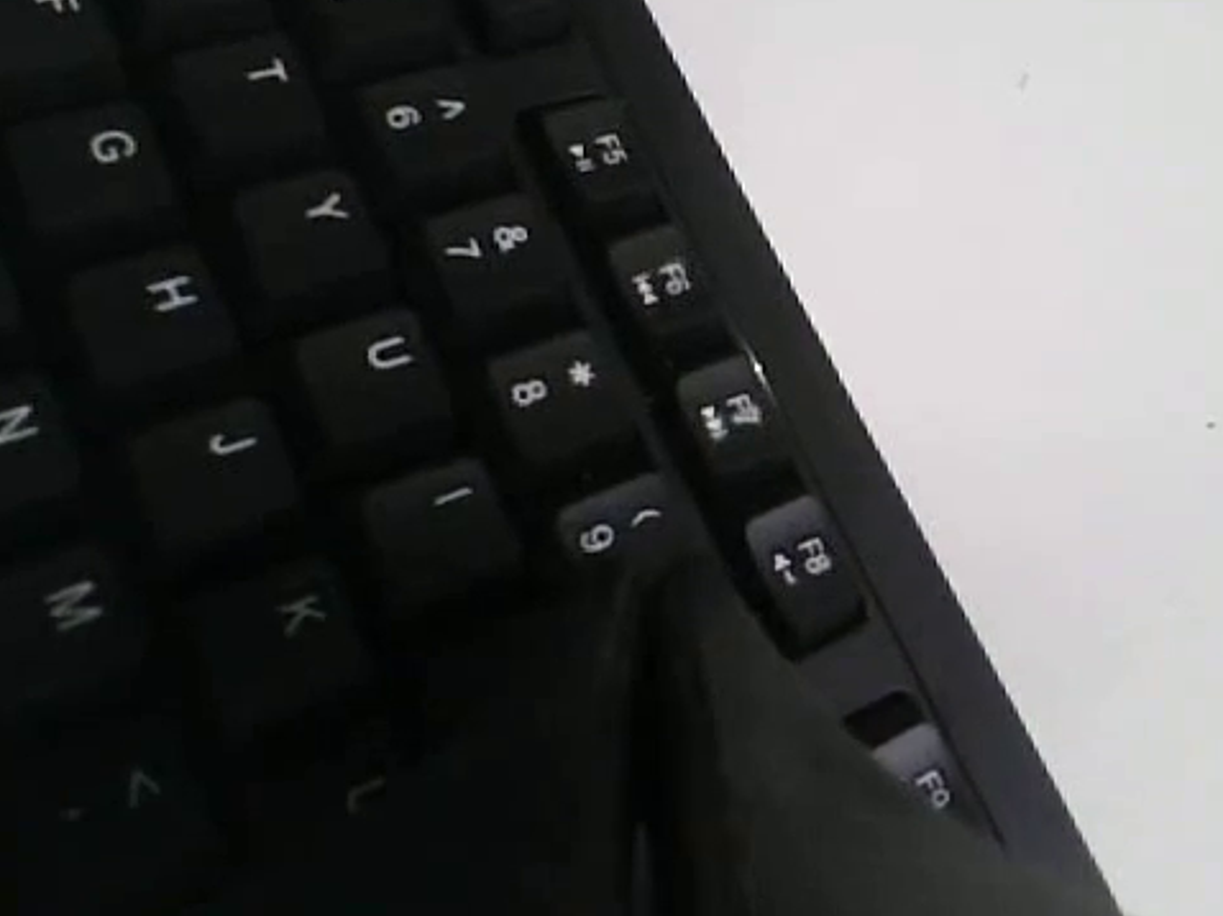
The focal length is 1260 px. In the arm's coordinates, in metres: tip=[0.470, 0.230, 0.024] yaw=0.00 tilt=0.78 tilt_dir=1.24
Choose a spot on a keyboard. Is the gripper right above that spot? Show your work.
Keyboard: pixel (305, 295)
Going straight down, the gripper lands at: (598, 729)
Gap right in the picture ≈ -0.034 m
Gap up in the picture ≈ 0.045 m
Picture right, in the arm's axes = (cos(yaw), sin(yaw)) = (cos(0.00), sin(0.00)) = (1.000, 0.000)
Picture up, in the arm's axes = (-sin(yaw), cos(yaw)) = (0.000, 1.000)
Move = gap right × picture right + gap up × picture up = -0.034 × (1.000, 0.000) + 0.045 × (0.000, 1.000) = (-0.034, 0.045) m
Target = tip + move = (0.470, 0.230) + (-0.034, 0.045) = (0.436, 0.275) m
Distance to move = √((-0.034)² + 0.045²) = 0.056 m
Lined up (within 0.02 m)? 0.056 ≥ 0.02, so no
